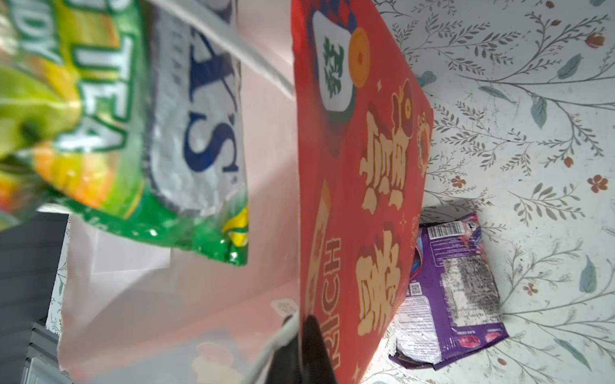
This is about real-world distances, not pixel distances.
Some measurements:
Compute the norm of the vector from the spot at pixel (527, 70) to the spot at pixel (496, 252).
Approximately 20.4 centimeters
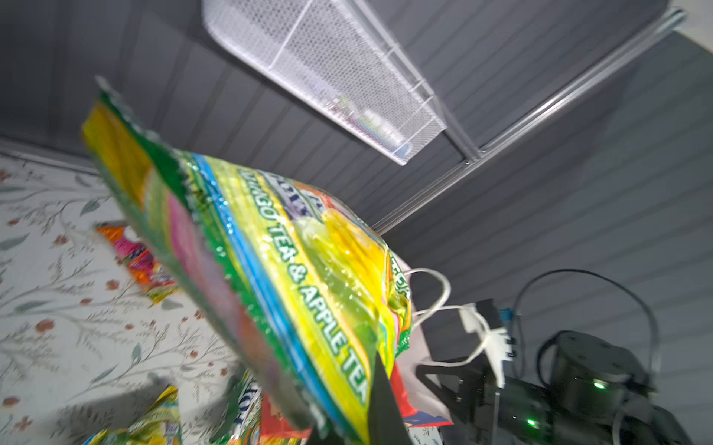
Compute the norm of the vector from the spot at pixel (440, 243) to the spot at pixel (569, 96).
Approximately 51.7 centimeters
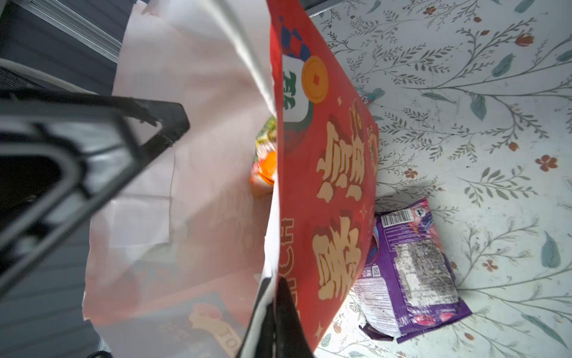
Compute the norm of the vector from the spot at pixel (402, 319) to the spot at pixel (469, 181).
Approximately 18.3 centimeters
